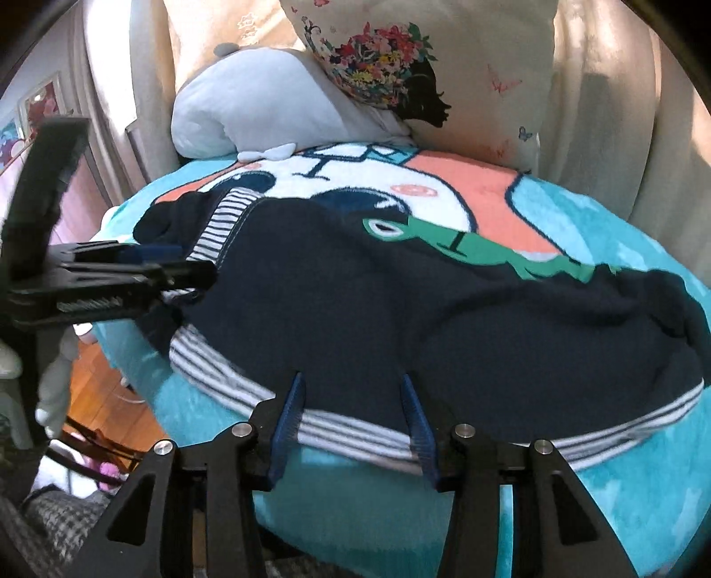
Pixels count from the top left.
Depth estimate for the pants at <400, 302>, please. -> 13.5 cm
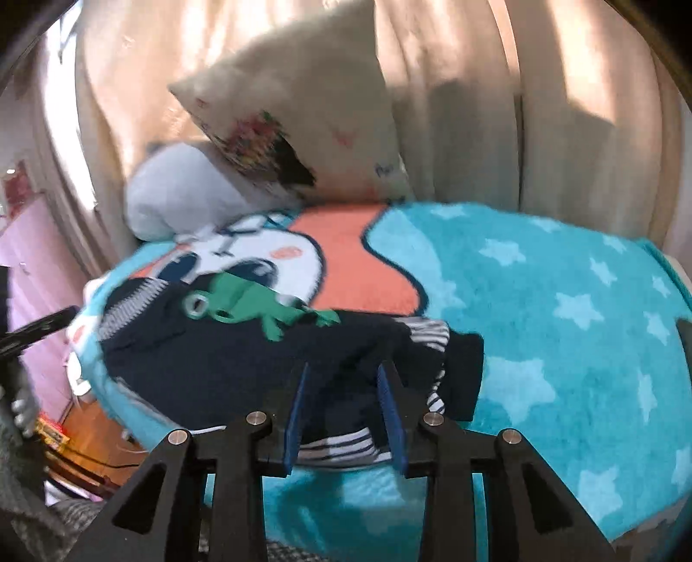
Depth estimate for the spot at <126, 213>, please. -> 46.8 cm
